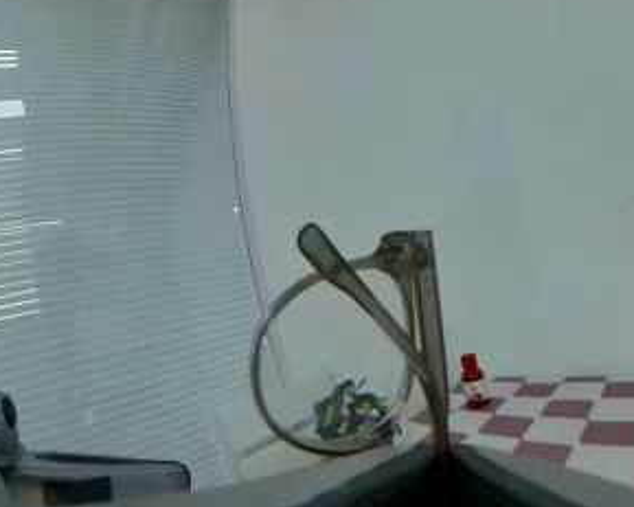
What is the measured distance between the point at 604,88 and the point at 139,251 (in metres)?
1.057

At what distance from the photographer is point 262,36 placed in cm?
111.9

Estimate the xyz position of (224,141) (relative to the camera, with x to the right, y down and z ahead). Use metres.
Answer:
(-0.280, -0.325, 1.017)

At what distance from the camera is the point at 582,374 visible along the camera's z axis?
1.524ft

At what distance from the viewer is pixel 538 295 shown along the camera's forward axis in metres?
0.538

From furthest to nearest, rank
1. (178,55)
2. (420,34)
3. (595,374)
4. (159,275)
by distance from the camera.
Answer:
(178,55) → (159,275) → (420,34) → (595,374)

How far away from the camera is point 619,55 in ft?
1.189

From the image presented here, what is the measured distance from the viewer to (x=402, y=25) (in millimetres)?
757

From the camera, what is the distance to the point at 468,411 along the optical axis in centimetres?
52.9

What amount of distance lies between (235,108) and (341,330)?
75.3 centimetres

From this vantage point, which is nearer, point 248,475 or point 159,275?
point 248,475

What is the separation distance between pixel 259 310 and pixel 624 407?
2.887 ft

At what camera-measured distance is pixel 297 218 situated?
42.31 inches

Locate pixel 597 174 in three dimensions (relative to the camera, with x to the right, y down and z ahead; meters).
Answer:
(0.461, -0.152, 0.422)

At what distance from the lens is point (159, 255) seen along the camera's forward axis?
87.4 centimetres

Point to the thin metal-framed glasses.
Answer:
(354, 339)

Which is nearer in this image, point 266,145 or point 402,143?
point 402,143

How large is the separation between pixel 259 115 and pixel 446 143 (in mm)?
614
